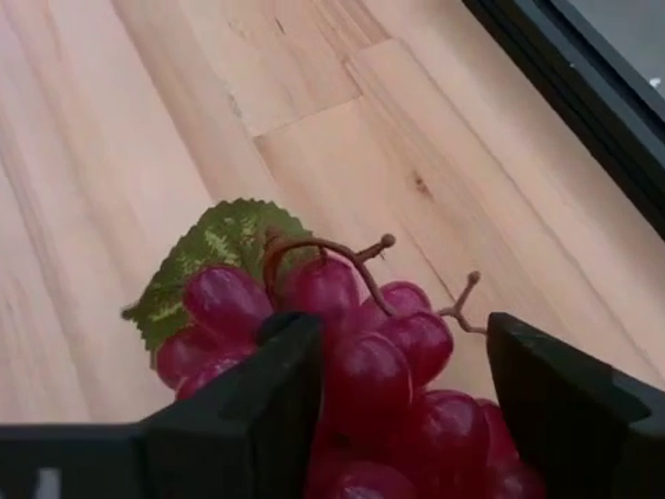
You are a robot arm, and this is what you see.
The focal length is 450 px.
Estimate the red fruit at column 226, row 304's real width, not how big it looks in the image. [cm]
Around 1.9 centimetres, I'd say.
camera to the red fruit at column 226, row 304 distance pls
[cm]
10.2 centimetres.
